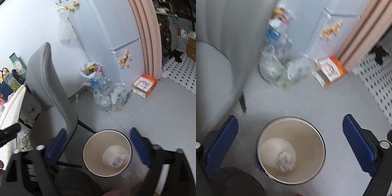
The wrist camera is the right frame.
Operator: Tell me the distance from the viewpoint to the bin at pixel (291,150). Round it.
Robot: 68 centimetres
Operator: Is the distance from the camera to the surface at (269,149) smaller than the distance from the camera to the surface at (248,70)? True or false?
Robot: false
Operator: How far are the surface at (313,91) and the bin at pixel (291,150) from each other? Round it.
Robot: 59 centimetres
